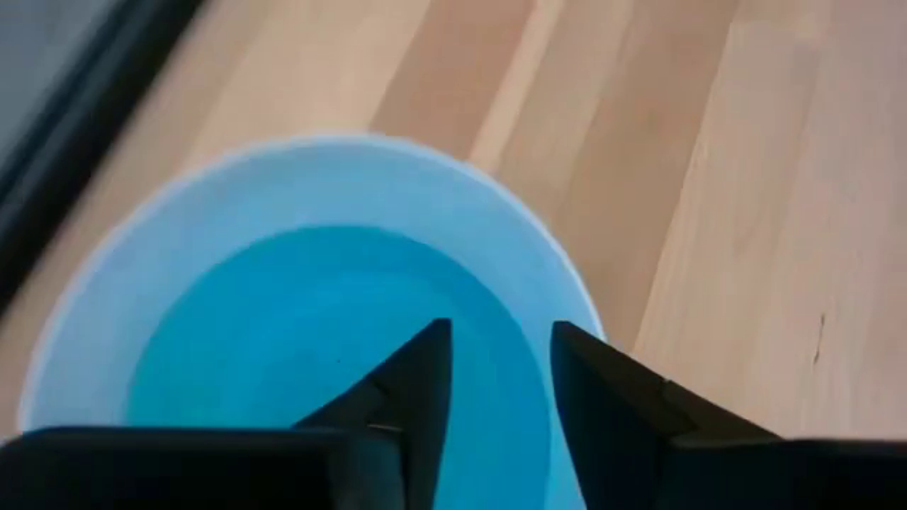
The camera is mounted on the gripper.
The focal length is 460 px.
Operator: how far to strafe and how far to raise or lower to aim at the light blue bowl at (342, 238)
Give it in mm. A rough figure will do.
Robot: Left 52 mm, up 6 mm
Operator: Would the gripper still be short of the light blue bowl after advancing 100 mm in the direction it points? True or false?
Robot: False
